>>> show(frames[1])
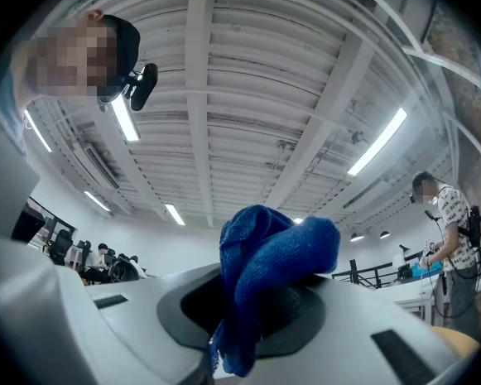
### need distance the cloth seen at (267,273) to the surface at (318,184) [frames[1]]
3.08 m

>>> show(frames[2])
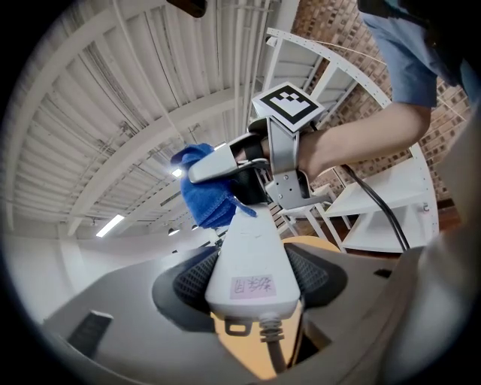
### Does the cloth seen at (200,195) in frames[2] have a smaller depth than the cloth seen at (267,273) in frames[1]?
no

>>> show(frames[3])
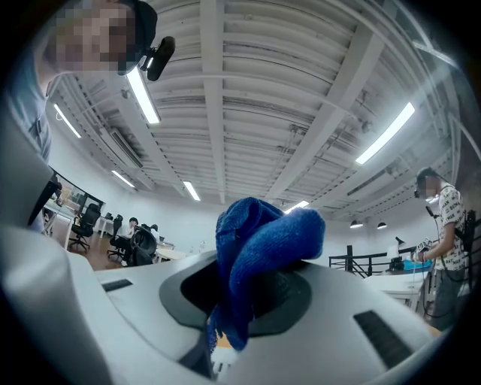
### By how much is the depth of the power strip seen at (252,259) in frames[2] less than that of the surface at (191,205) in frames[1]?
3.60 m

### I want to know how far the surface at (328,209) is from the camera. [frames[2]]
1.06 m

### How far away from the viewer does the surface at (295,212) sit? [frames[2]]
1.45 m

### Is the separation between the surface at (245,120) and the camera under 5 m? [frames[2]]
yes

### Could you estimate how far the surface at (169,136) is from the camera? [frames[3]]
2.10 m

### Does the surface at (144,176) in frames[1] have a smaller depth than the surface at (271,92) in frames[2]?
no

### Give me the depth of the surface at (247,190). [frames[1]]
2.92 m

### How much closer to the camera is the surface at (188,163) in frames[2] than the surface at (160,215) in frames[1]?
3.53 m

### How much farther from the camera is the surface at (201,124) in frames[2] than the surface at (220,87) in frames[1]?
0.74 m

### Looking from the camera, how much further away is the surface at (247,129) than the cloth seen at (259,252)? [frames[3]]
1.73 m

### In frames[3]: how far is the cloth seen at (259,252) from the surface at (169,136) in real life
2.82 m

